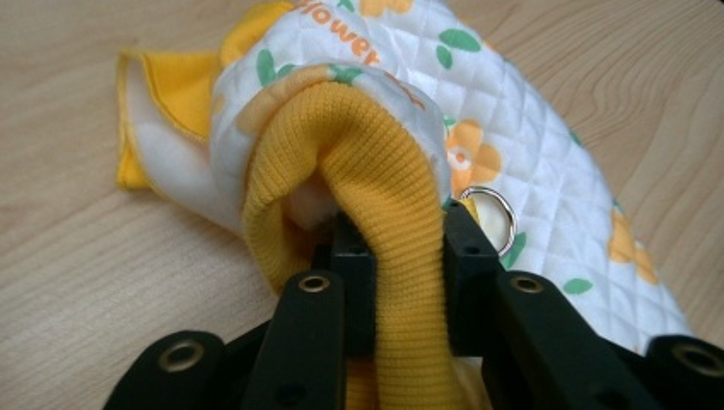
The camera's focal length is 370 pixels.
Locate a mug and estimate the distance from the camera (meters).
not in this picture
how far past the spot at pixel x=523, y=195 is the spot at pixel x=618, y=181, depth-wise
0.054 m
From the camera's point of view, how much farther is the spot at pixel x=668, y=125 than the spot at pixel x=654, y=207?
0.027 m
